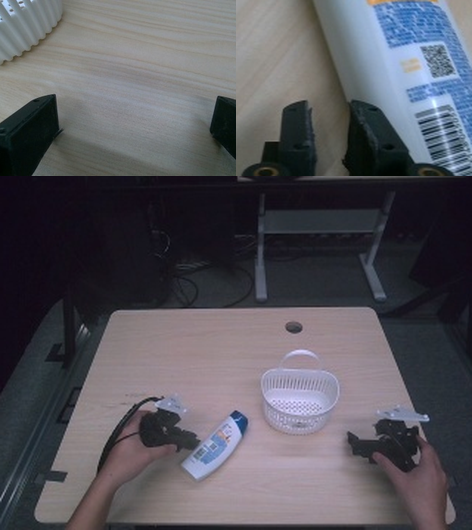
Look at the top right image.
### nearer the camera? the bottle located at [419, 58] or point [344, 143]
the bottle located at [419, 58]

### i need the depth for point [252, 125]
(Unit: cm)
11.8 cm

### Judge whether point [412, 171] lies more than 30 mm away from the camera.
yes

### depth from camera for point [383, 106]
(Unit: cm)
10.8 cm

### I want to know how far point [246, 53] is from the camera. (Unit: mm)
128 mm

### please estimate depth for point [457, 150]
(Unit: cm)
10.3 cm

